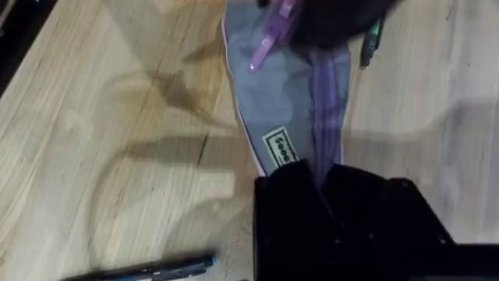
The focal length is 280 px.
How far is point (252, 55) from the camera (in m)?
0.205
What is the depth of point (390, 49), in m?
0.298
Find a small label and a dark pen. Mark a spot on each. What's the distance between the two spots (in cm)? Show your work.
Small label: pixel (281, 147), depth ≈ 19.9 cm
Dark pen: pixel (148, 268), depth ≈ 24.8 cm
Difference in the image plane ≈ 15.4 cm
Depth difference = 24.8 − 19.9 = 4.9 cm
Straight-line distance = √(difference in the image plane² + depth difference²) = √(15.4² + 4.9²) = 16.2 cm
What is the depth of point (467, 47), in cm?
30.5
